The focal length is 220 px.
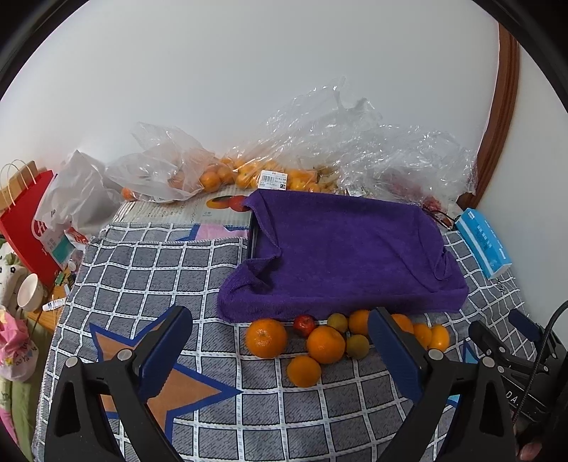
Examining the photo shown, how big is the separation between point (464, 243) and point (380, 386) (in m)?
0.36

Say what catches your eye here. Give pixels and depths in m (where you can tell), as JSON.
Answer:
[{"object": "small red fruit", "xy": [304, 325], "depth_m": 0.216}, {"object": "purple towel", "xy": [341, 249], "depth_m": 0.316}, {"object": "largest orange", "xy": [266, 338], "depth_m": 0.193}, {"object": "red paper bag", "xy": [28, 220]}]

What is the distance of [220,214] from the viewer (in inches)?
13.94

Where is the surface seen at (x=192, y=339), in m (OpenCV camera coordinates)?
(-0.092, 0.098, 0.203)

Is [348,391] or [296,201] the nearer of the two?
[348,391]

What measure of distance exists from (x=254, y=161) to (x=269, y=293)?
259 millimetres

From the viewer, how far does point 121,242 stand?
28.1cm

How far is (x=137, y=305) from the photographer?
22.3 cm

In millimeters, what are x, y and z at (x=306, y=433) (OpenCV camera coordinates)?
(24, 172, 145)

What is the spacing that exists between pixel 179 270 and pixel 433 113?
0.64 meters

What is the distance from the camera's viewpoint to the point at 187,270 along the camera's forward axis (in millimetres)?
269

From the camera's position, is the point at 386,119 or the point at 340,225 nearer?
the point at 340,225

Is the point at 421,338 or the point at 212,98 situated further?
the point at 212,98

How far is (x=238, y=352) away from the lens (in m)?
0.20

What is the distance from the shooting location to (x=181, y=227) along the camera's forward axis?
321mm

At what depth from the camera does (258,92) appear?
35.6 cm

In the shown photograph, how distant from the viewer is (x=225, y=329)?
21.5cm

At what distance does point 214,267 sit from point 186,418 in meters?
0.19
